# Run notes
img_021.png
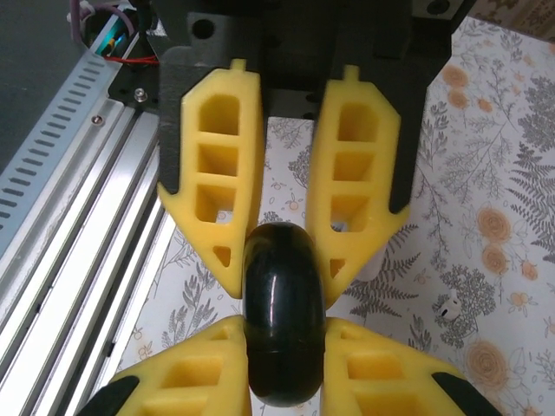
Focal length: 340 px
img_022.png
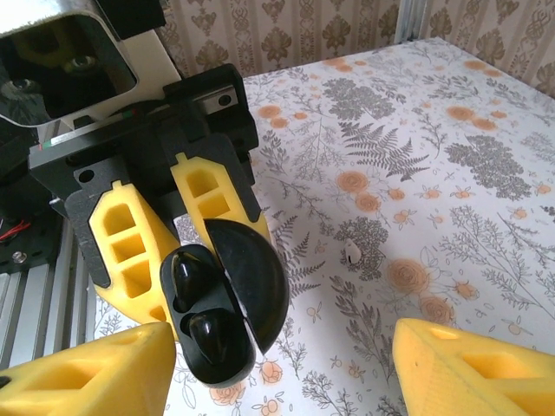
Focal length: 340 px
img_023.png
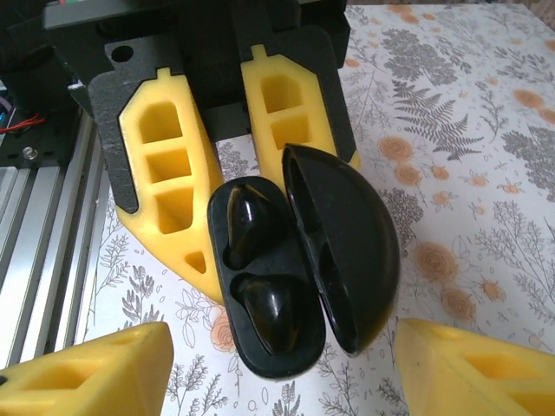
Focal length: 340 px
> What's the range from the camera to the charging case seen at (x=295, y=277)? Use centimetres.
Around 7.4 centimetres
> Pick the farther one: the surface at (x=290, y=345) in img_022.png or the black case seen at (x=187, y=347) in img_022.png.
The surface at (x=290, y=345) in img_022.png
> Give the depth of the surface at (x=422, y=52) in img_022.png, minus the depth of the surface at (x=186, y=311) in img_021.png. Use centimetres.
40.8 centimetres
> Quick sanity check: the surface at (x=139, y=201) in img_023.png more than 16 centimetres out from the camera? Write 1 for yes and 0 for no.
0
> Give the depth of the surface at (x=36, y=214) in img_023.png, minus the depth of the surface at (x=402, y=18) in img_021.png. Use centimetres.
24.1 centimetres
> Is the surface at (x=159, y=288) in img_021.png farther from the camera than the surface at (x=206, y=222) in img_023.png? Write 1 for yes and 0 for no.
1
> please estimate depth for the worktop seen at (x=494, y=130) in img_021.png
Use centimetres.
Around 42.9 centimetres
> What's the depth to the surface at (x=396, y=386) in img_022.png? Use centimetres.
Around 27.1 centimetres
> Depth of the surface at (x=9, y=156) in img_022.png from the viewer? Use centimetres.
Around 35.8 centimetres
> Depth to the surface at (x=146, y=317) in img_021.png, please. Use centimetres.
Around 27.7 centimetres
